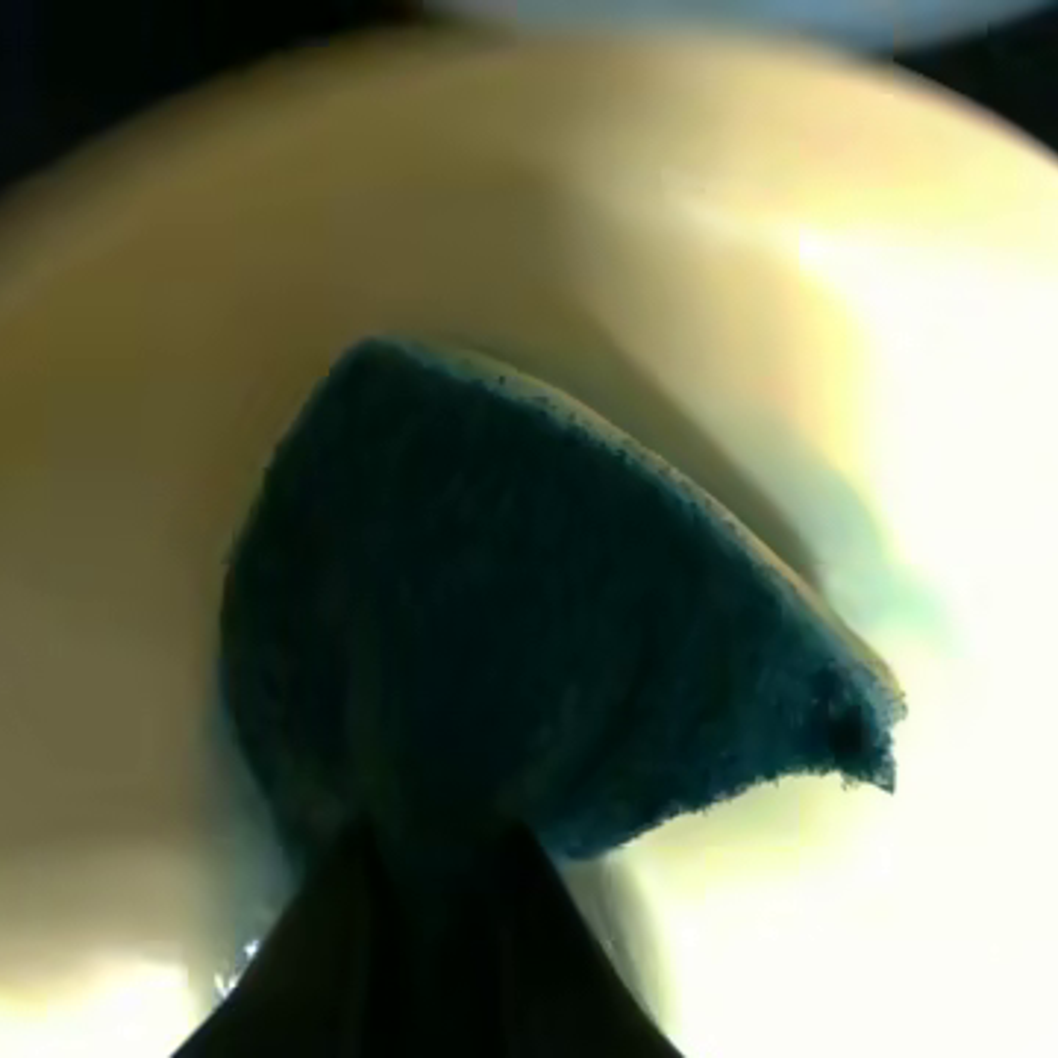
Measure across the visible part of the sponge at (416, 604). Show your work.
Physical span ≈ 5.6 cm
Endpoints: (220, 627), (781, 563)
Apparent span = √((781 − 220)² + (627 − 563)²) = 565 px
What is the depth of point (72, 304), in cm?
9.2
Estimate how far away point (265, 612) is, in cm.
9.1
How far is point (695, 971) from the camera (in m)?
0.115
